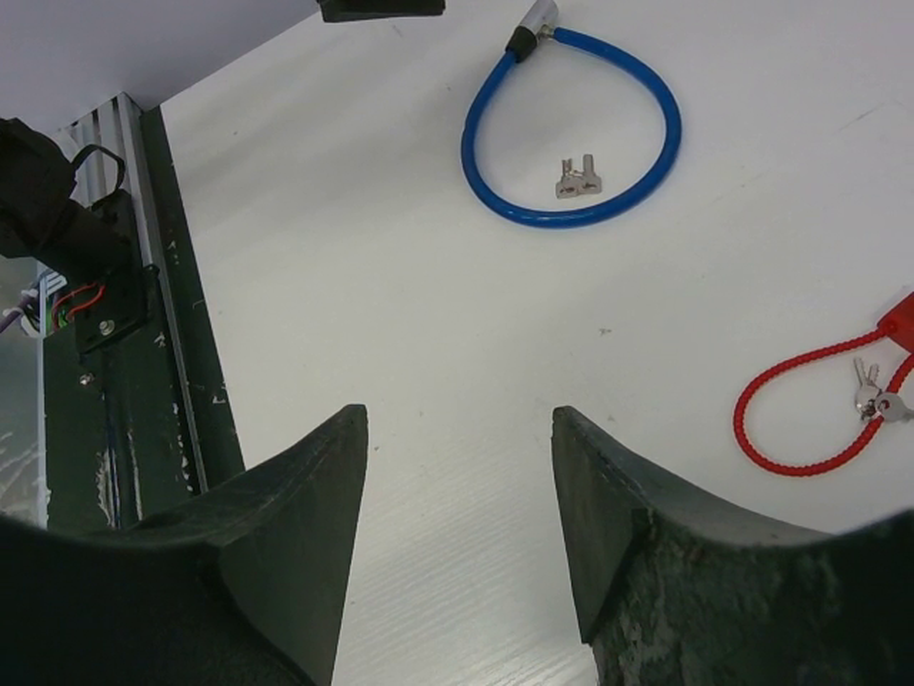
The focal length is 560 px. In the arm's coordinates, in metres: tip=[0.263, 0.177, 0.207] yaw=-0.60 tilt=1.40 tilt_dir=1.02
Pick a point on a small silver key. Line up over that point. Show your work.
Small silver key: at (867, 392)
Going straight down, the gripper lands at: (559, 550)
Gap right in the picture ≈ 0.178 m
Gap up in the picture ≈ 0.075 m
Picture right, in the arm's axes = (cos(yaw), sin(yaw)) = (cos(-0.60), sin(-0.60)) = (0.825, -0.565)
Picture up, in the arm's axes = (-sin(yaw), cos(yaw)) = (0.565, 0.825)
Move = gap right × picture right + gap up × picture up = 0.178 × (0.825, -0.565) + 0.075 × (0.565, 0.825) = (0.189, -0.039) m
Goal = tip + move = (0.263, 0.177) + (0.189, -0.039) = (0.452, 0.138) m
Length of the move = √(0.189² + (-0.039)²) = 0.193 m
Lined up before moving (within 0.02 m)? 0.193 ≥ 0.02, so no
